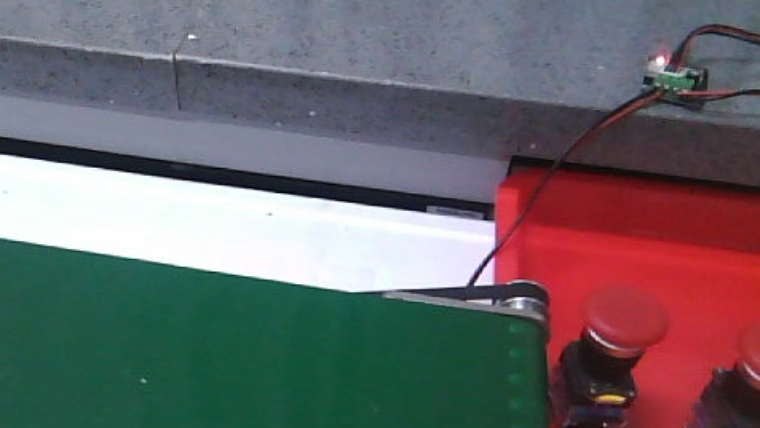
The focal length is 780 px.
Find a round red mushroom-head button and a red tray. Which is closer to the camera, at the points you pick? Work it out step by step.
Round red mushroom-head button: at (628, 320), depth: about 36.1 cm
Red tray: at (698, 246), depth: about 51.2 cm
Depths: 36.1 < 51.2
Answer: round red mushroom-head button
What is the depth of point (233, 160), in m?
0.558
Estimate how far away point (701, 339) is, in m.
0.458
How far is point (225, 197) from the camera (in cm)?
55.6
